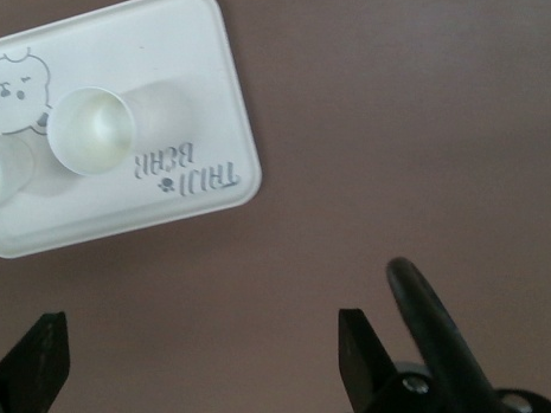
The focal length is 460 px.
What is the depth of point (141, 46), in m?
0.46
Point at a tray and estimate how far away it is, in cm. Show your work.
Position in the image: (194, 53)
Endpoints: (50, 24), (105, 236)
Apparent size = √((105 - 50)² + (236 - 24)²) = 219 px
Physical size ≈ 22.4 cm
Depth = focal length × physical size / apparent size = 460 × 22.4 / 219 = 47.1 cm
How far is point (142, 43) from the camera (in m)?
0.46
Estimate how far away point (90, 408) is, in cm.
51.7
